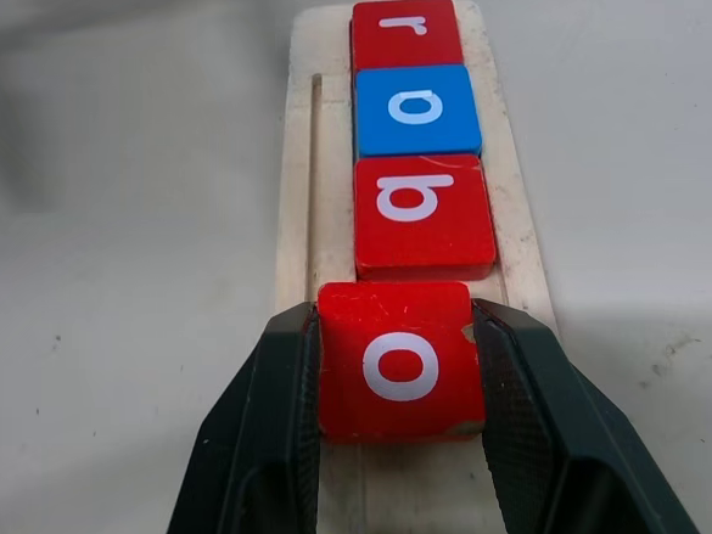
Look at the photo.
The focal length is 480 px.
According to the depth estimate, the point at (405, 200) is 4.4 inches from the camera.
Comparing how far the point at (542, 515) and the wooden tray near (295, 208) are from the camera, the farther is the wooden tray near (295, 208).
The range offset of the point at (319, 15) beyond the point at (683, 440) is 2.3 inches.
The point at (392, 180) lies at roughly 4.5 inches from the camera.
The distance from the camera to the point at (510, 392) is 2.9 inches.
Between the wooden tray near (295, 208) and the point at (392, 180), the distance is 1.0 inches.
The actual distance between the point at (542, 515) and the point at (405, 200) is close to 2.8 inches.
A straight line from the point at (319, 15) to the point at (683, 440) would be 6.0 inches long.
